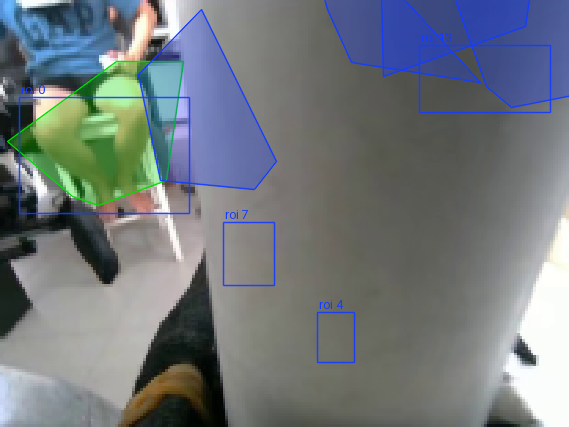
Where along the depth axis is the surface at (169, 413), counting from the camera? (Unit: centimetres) 6 cm
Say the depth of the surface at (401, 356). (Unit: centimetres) 5 cm
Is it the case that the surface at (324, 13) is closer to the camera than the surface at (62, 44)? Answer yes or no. yes
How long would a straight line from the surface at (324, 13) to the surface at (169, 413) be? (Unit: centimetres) 6 cm
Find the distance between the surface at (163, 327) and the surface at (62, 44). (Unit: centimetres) 135 cm
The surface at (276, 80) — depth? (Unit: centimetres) 4 cm
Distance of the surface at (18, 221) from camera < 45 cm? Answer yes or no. yes
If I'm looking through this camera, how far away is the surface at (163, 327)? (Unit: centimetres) 7 cm
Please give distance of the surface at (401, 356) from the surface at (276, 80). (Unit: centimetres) 4 cm
